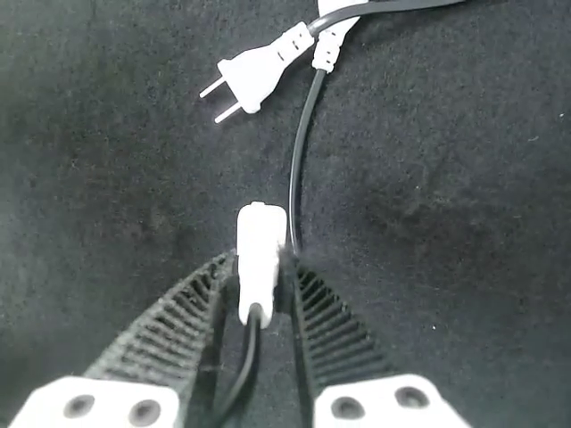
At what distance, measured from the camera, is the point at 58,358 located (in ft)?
0.662

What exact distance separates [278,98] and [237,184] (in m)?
0.042

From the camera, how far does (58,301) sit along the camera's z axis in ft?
0.654

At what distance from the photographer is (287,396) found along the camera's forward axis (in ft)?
0.622

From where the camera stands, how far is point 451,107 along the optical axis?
0.170 m

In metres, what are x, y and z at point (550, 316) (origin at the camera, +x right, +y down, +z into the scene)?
(0.115, 0.046, 0.173)

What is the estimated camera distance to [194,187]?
7.33 inches

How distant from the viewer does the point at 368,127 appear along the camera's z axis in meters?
0.175

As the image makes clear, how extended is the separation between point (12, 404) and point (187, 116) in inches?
6.83

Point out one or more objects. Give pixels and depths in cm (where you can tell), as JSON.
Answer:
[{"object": "white two-prong plug", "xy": [260, 254], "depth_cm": 12.2}, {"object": "black cord", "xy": [299, 151]}]

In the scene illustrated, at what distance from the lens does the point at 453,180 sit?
6.79 inches

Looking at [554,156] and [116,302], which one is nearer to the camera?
[554,156]

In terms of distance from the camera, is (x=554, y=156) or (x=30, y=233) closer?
(x=554, y=156)

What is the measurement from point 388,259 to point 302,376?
0.331 ft

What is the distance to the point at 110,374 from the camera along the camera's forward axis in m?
0.081

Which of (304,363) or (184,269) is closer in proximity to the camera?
(304,363)

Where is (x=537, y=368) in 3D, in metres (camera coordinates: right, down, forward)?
(0.111, 0.070, 0.175)

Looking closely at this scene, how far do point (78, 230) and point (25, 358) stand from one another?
0.239 feet
